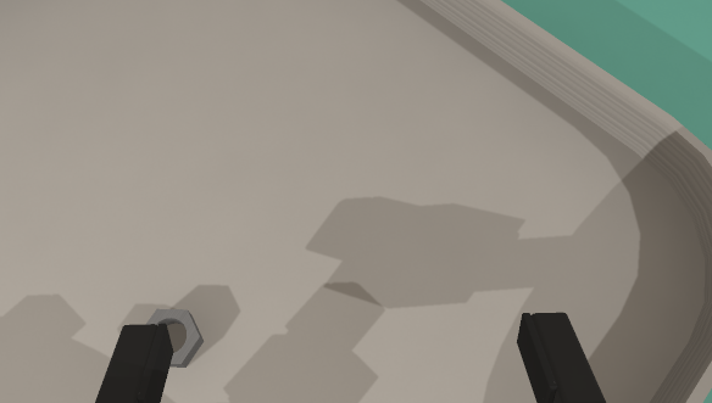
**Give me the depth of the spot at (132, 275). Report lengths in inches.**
Around 7.7 in.

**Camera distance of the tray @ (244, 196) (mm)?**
Around 209 mm.

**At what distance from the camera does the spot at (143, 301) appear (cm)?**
Around 19.3 cm.

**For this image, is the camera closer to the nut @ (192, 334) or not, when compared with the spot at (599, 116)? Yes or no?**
Yes.

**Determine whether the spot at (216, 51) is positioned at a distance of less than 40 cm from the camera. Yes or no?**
Yes.

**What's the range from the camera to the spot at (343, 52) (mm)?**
Around 234 mm.

